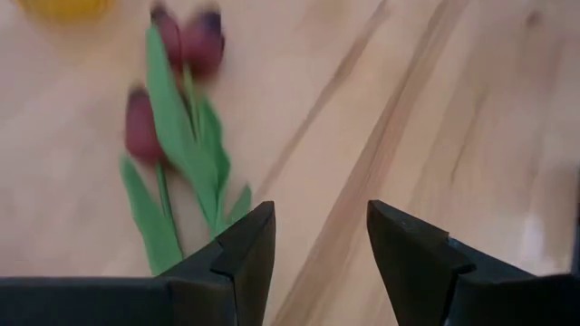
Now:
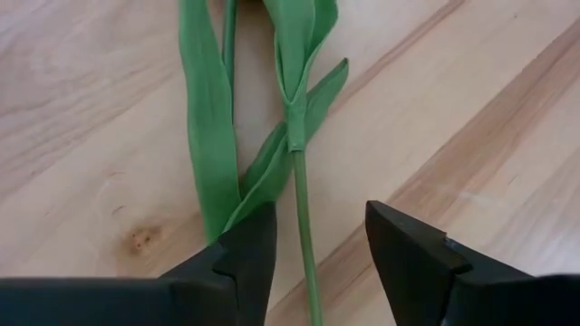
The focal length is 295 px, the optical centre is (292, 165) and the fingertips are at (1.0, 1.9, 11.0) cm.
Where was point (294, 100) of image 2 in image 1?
[217, 222]
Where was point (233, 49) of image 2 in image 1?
[168, 199]
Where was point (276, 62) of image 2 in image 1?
[201, 203]
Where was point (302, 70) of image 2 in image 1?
[219, 202]
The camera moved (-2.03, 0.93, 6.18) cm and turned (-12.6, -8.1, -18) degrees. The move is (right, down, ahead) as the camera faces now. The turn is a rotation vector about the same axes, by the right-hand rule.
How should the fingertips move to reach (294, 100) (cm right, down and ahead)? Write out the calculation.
Same point in image 1: (217, 222)
Lens distortion: small
Corrected for the turn = (217, 222) rotated by (12.6, 8.1, 18) degrees = (257, 138)
Shift in y = 138 − 100 = 38 px
Pixels from centre = 138 − 165 = -27 px
Depth = (focal length × move down − pixels from centre × move ahead) / shift = (295 × 0.93 − (-27) × 6.18) / 38 = (274.35 − (-166.86)) / 38 = 441.21 / 38 = 11.6 cm
Right of the camera = (x − centre x) × depth / focal length = (294 − 292) × 11.6 / 295 = 0.1 cm
Down from the camera = (y − centre y) × depth / focal length = (100 − 165) × 11.6 / 295 = -2.6 cm
From the fingertips = (right, down, depth) − fingertips = (0.1, -2.6, 11.6) − (1.0, 1.9, 11.0) = (-0.9, -4.5, 0.6) cm
Between the fingers? no
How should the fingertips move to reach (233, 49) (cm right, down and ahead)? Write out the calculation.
Same point in image 1: (168, 199)
Lens distortion: small
Corrected for the turn = (168, 199) rotated by (12.6, 8.1, 18) degrees = (219, 102)
Shift in y = 102 − 49 = 53 px
Pixels from centre = 102 − 165 = -63 px
Depth = (focal length × move down − pixels from centre × move ahead) / shift = (295 × 0.93 − (-63) × 6.18) / 53 = (274.35 − (-389.34)) / 53 = 663.69 / 53 = 12.5 cm
Right of the camera = (x − centre x) × depth / focal length = (233 − 292) × 12.5 / 295 = -2.5 cm
Down from the camera = (y − centre y) × depth / focal length = (49 − 165) × 12.5 / 295 = -4.9 cm
From the fingertips = (right, down, depth) − fingertips = (-2.5, -4.9, 12.5) − (1.0, 1.9, 11.0) = (-3.5, -6.8, 1.5) cm
Between the fingers? no
